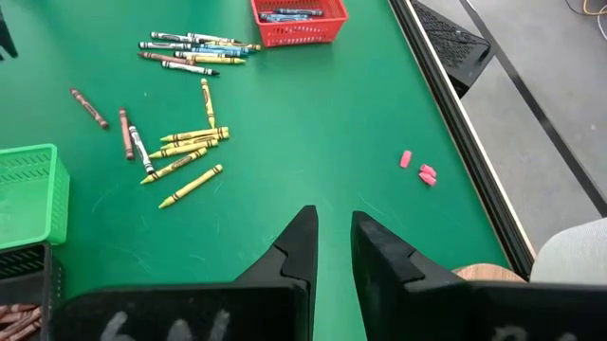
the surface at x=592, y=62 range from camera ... 208.3 cm.
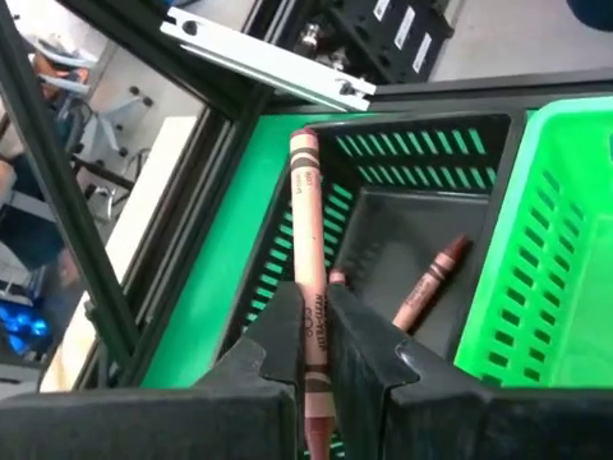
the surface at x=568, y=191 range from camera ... 15.0 cm.
